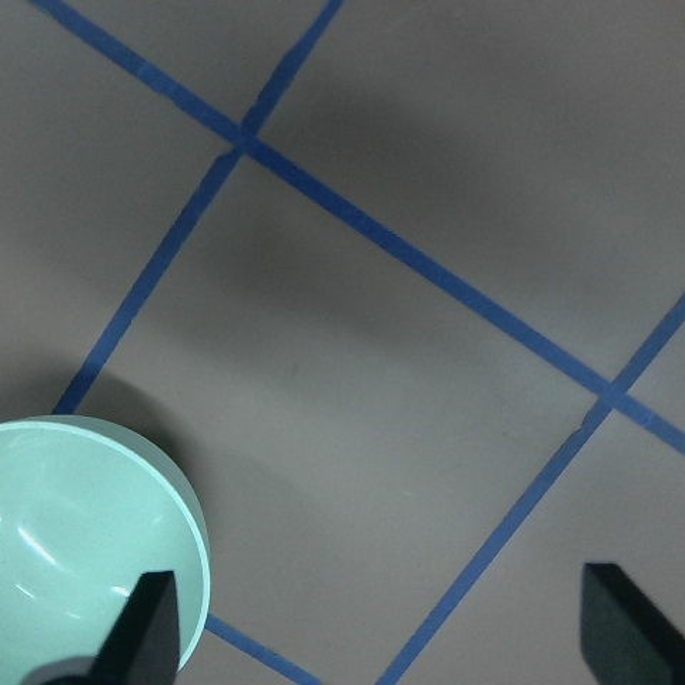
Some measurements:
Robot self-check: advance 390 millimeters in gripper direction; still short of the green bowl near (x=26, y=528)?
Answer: No.
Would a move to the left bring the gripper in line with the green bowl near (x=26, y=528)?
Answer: Yes.
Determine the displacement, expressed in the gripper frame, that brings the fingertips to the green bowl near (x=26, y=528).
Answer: Left: 172 millimeters, down: 61 millimeters and forward: 184 millimeters.
